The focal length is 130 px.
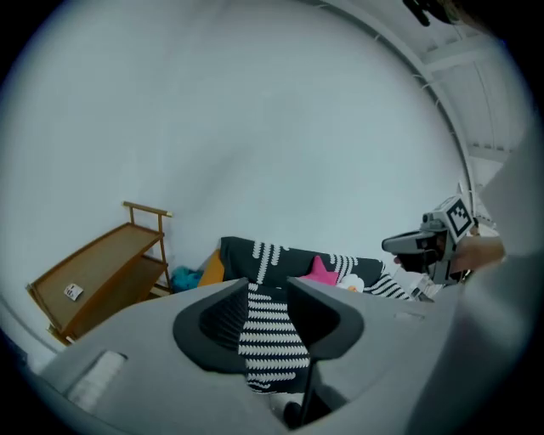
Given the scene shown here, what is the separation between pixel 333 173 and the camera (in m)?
0.76

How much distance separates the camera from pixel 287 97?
1.955 ft

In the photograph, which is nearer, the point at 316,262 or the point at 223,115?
the point at 223,115

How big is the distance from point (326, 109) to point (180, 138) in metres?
0.91

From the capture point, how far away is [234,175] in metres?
0.71

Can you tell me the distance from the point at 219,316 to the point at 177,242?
0.96 metres

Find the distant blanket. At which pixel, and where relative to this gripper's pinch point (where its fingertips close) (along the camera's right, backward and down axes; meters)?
(269, 326), offset (-0.016, -0.439, 0.524)

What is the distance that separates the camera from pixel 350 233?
35.68 inches

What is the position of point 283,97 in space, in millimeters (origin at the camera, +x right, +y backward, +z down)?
(71, -593, -702)

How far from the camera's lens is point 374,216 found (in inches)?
35.11

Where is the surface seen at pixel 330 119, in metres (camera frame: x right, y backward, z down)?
(0.372, -0.658, -0.617)

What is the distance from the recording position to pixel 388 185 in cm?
82.9

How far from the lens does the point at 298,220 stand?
827 mm

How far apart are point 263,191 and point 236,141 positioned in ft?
1.07

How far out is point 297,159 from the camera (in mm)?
718

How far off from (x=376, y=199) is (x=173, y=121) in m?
1.51
